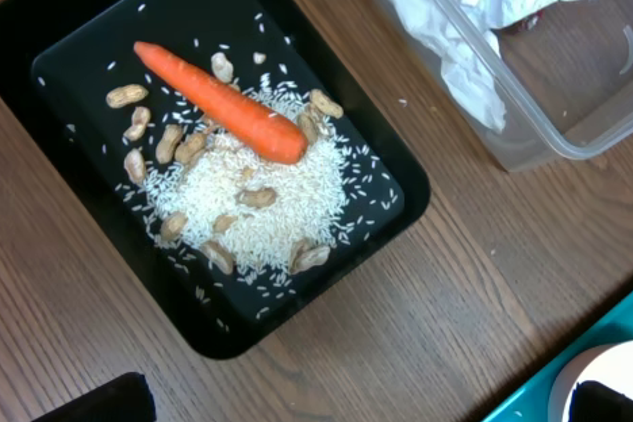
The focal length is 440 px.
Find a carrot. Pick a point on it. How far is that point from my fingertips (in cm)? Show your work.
Where the fingertips would meet: pixel (357, 398), depth ≈ 9.5 cm
Carrot: pixel (267, 131), depth ≈ 28.7 cm
Ahead = object depth - fingertip depth = 28.7 - 9.5 = 19.2 cm
Right of the fingertips ≈ -6.1 cm
Down from the fingertips ≈ -10.6 cm
Straight-line distance = sqrt(ahead^2 + right^2 + down^2) = sqrt(19.2^2 + (-6.1)^2 + (-10.6)^2) = 22.8 cm
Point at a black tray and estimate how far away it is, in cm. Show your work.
Location: (7, 45)
Edge pixels: (85, 205), (315, 31)
Size in pixels = sqrt((315 - 85)^2 + (205 - 31)^2) = 288 px
Actual size ≈ 19.3 cm
Depth = focal length * actual size / size in pixels = 440 * 19.3 / 288 = 29.5 cm
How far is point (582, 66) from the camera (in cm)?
34.1
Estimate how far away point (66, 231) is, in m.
0.31
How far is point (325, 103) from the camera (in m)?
0.32
